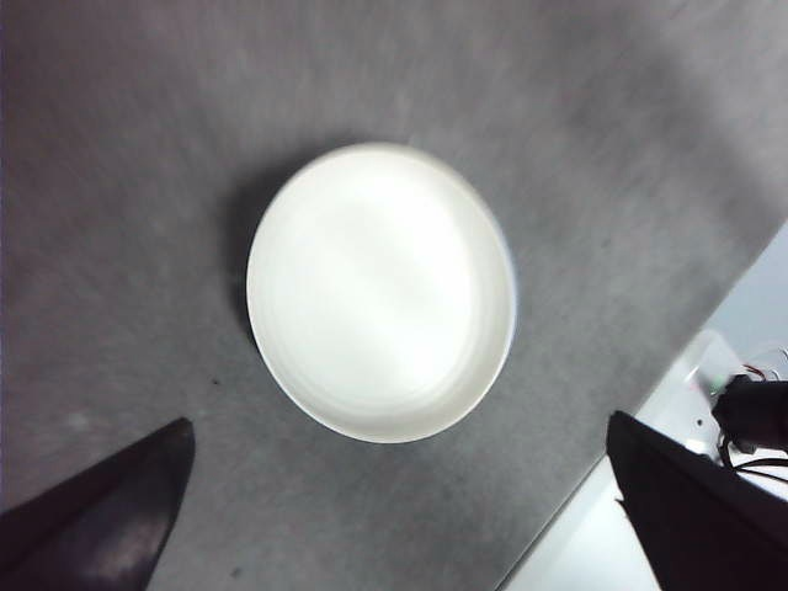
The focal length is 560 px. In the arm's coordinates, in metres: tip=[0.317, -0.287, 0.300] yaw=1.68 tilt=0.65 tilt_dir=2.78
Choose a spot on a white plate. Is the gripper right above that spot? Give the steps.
White plate: at (383, 292)
Where the gripper would land: (272, 422)
Gap right in the image ≈ 0.073 m
Gap up in the image ≈ 0.092 m
Image right, in the arm's axes = (cos(yaw), sin(yaw)) = (cos(1.68), sin(1.68)) = (-0.109, 0.994)
Image up, in the arm's axes = (-sin(yaw), cos(yaw)) = (-0.994, -0.109)
Move = gap right × image right + gap up × image up = 0.073 × (-0.109, 0.994) + 0.092 × (-0.994, -0.109) = (-0.099, 0.063) m
Target = tip + move = (0.317, -0.287) + (-0.099, 0.063) = (0.218, -0.224) m
Distance to move = √((-0.099)² + 0.063²) = 0.117 m
Lined up (within 0.02 m)? 0.117 ≥ 0.02, so no
